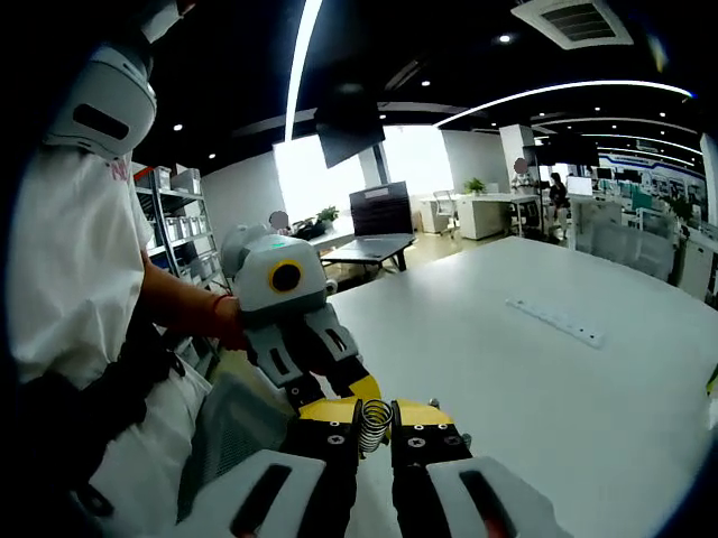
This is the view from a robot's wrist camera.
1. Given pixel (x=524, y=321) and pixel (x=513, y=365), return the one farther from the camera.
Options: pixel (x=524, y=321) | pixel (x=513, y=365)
pixel (x=524, y=321)
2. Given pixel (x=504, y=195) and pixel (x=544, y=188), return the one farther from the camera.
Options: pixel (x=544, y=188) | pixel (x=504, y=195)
pixel (x=504, y=195)
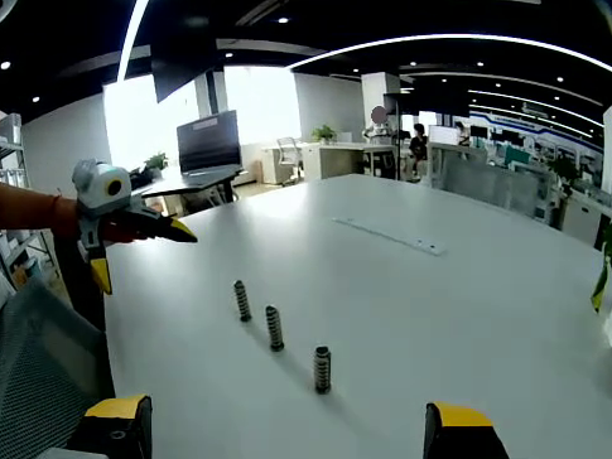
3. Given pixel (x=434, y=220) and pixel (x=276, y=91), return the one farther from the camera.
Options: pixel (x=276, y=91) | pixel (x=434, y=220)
pixel (x=276, y=91)
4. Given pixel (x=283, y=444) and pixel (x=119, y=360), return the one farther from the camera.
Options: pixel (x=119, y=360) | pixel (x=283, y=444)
pixel (x=119, y=360)
